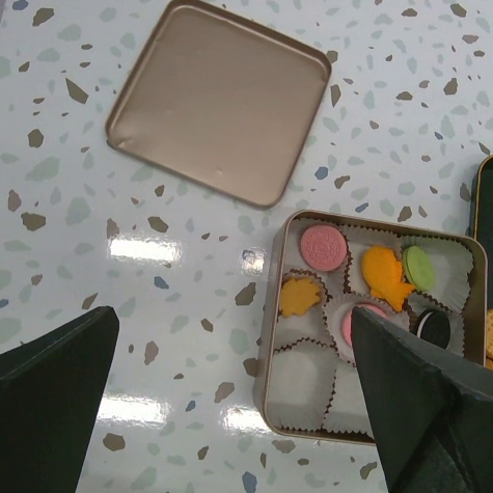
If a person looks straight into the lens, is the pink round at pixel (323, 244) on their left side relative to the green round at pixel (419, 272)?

No.

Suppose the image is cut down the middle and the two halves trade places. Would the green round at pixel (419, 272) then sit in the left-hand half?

Yes.

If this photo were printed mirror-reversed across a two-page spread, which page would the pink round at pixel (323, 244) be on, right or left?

Left.

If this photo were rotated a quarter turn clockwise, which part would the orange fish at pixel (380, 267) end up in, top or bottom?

Bottom.

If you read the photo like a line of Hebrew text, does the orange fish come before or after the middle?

Before.

